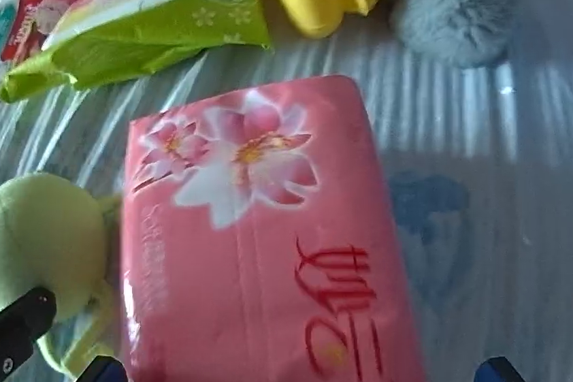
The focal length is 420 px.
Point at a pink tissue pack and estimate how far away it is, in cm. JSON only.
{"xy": [261, 263], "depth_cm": 11.5}
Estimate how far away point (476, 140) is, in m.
0.184
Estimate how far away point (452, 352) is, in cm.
15.2
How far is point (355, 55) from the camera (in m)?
0.206
